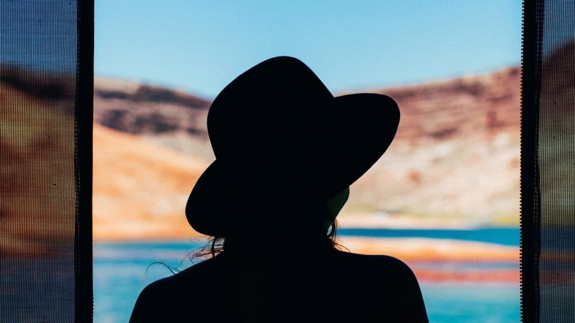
Query: How far away does the wide-brimmed hat sit from the point where this was shot?
[A] 28.4 cm
[B] 56.9 cm
[C] 229.3 cm
[D] 114.2 cm
Result: D
